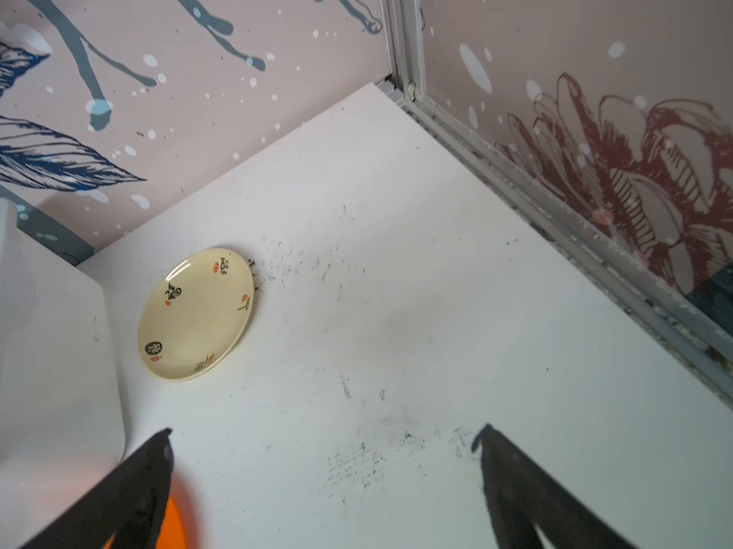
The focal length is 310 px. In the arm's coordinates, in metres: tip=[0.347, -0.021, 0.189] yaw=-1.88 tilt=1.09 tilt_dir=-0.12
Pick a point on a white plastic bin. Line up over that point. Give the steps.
White plastic bin: at (0, 330)
Going straight down, the gripper lands at: (404, 470)
Gap right in the picture ≈ -0.274 m
Gap up in the picture ≈ 0.088 m
Picture right, in the arm's axes = (cos(yaw), sin(yaw)) = (cos(-1.88), sin(-1.88)) = (-0.304, -0.953)
Picture up, in the arm's axes = (-sin(yaw), cos(yaw)) = (0.953, -0.304)
Move = gap right × picture right + gap up × picture up = -0.274 × (-0.304, -0.953) + 0.088 × (0.953, -0.304) = (0.167, 0.234) m
New position = tip + move = (0.347, -0.021) + (0.167, 0.234) = (0.514, 0.213) m
Length of the move = √(0.167² + 0.234²) = 0.287 m
Lined up to begin with (within 0.02 m)? 0.287 ≥ 0.02, so no
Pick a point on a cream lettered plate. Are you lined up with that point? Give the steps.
Cream lettered plate: at (199, 305)
Going straight down, the gripper lands at: (404, 470)
Gap right in the picture ≈ -0.220 m
Gap up in the picture ≈ 0.165 m
Picture right, in the arm's axes = (cos(yaw), sin(yaw)) = (cos(-1.88), sin(-1.88)) = (-0.304, -0.953)
Picture up, in the arm's axes = (-sin(yaw), cos(yaw)) = (0.953, -0.304)
Move = gap right × picture right + gap up × picture up = -0.220 × (-0.304, -0.953) + 0.165 × (0.953, -0.304) = (0.224, 0.159) m
New position = tip + move = (0.347, -0.021) + (0.224, 0.159) = (0.571, 0.138) m
Length of the move = √(0.224² + 0.159²) = 0.275 m
Lined up (within 0.02 m)? 0.275 ≥ 0.02, so no
